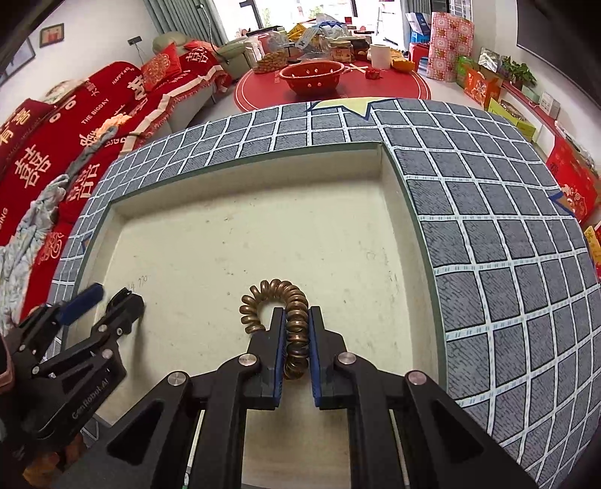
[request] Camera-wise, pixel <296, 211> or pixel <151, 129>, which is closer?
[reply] Should be pixel <296, 211>.
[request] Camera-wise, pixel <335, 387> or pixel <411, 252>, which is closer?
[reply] Should be pixel <335, 387>.
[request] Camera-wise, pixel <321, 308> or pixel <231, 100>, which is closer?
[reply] Should be pixel <321, 308>.
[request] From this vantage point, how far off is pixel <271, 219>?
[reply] Approximately 17.3 centimetres.
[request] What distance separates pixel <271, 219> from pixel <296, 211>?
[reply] That's roughly 2.0 centimetres.
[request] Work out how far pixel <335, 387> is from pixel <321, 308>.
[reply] Roughly 7.1 centimetres in a straight line.
